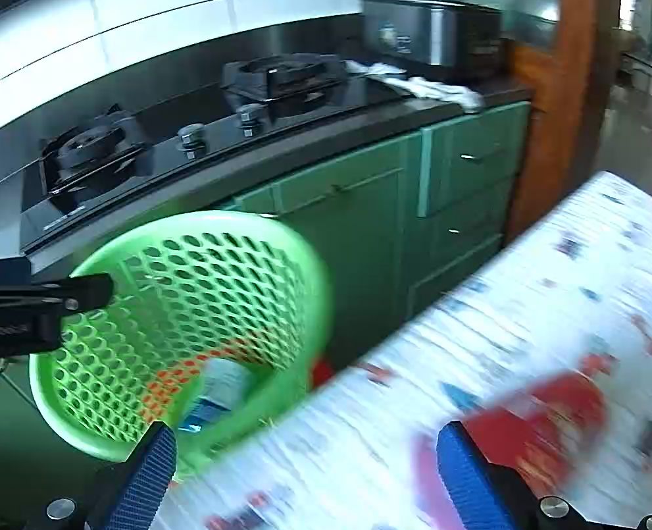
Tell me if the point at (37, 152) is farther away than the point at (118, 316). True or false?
True

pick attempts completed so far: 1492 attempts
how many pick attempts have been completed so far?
1492 attempts have been completed so far.

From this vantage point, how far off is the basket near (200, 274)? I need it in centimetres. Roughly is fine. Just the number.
44

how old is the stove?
can't tell from a photo

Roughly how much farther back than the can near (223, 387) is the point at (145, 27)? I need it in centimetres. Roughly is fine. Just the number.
32

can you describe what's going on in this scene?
This is a kitchen with a black gas stove set into a dark counter above green cabinets. In front there's a green basket with holes in its sides and a few things inside, next to a table with a white patterned cover. A blurry red item is on the table, and gripper fingers with blue pads show at the bottom.

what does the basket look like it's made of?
It looks like it's made of plastic.

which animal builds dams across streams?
Beavers build dams across streams.

